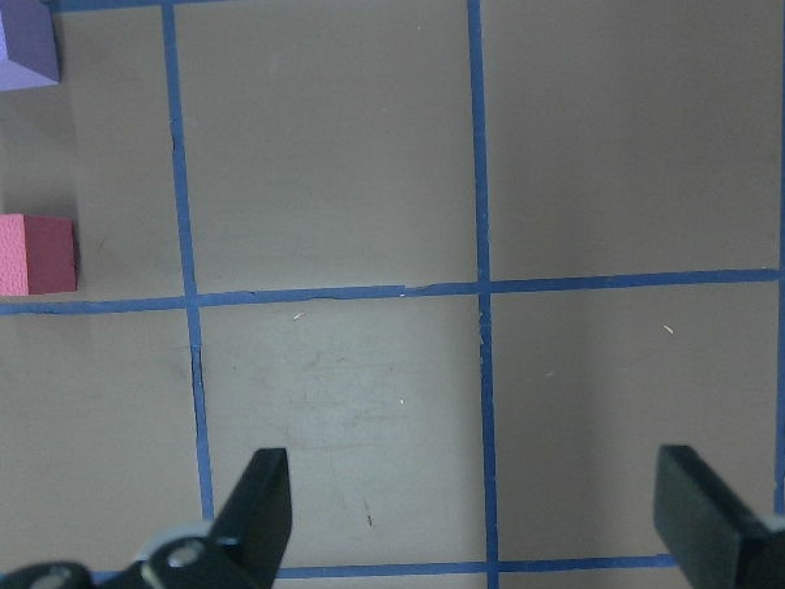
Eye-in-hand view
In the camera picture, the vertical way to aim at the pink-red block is up.
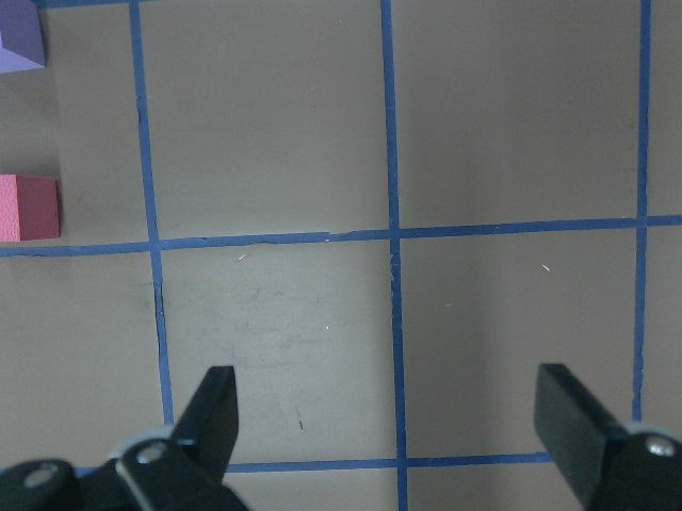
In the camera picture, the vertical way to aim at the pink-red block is up.
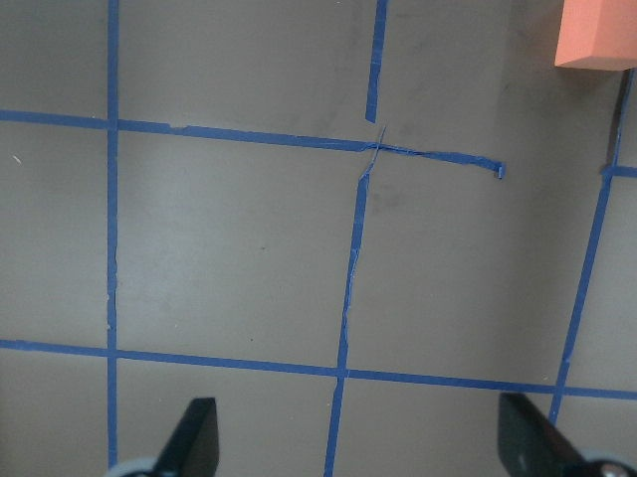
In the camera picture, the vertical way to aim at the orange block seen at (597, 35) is up.
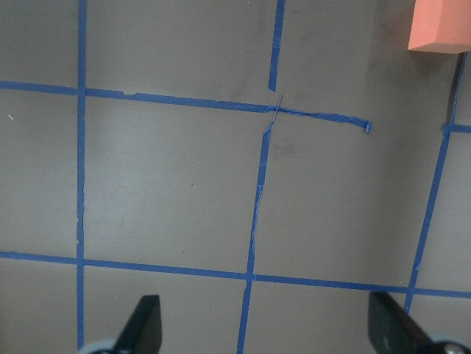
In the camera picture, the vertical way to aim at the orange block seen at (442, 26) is up.
